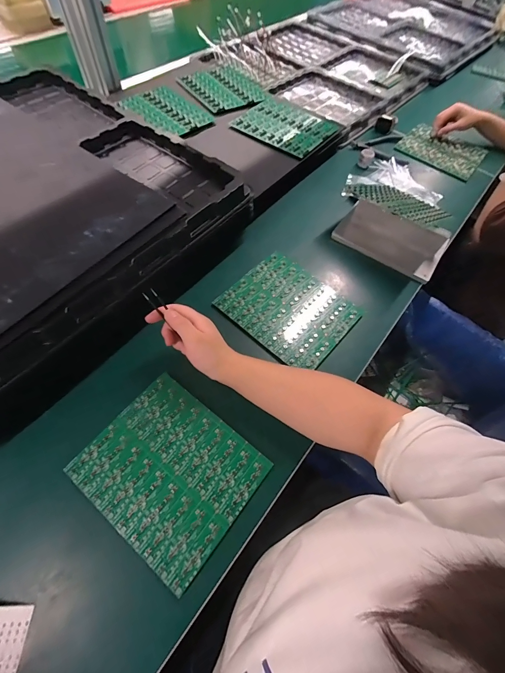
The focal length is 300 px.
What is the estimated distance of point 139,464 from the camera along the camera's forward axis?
0.37m

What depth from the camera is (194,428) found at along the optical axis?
1.306 ft

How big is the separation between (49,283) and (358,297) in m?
0.46

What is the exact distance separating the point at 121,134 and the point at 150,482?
0.59m

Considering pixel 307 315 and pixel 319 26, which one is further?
pixel 319 26

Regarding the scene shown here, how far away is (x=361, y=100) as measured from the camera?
0.87 meters

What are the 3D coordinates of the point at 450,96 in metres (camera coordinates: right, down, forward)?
(0.750, -0.912, 1.135)

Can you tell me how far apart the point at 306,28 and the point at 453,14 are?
646 millimetres

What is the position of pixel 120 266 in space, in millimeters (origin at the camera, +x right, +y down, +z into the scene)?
(-173, -92, 392)

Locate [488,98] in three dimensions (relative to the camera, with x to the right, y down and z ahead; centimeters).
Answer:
(80.7, -81.7, 102.6)

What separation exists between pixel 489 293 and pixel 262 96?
0.74m

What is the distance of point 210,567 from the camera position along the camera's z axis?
350 millimetres

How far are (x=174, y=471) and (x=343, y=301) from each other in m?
0.37

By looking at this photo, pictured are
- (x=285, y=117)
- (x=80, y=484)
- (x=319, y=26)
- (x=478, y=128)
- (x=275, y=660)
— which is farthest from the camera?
(x=319, y=26)

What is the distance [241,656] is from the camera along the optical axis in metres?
0.25

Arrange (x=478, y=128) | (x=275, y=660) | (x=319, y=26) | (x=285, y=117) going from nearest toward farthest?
(x=275, y=660), (x=285, y=117), (x=478, y=128), (x=319, y=26)

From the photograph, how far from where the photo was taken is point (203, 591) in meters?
0.34

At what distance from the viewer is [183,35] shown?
146.9 centimetres

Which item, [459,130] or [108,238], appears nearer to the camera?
[108,238]

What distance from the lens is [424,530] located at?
0.23 metres

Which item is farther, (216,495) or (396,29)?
(396,29)

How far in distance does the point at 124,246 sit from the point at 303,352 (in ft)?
0.97

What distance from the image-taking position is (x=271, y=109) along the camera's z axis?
704mm
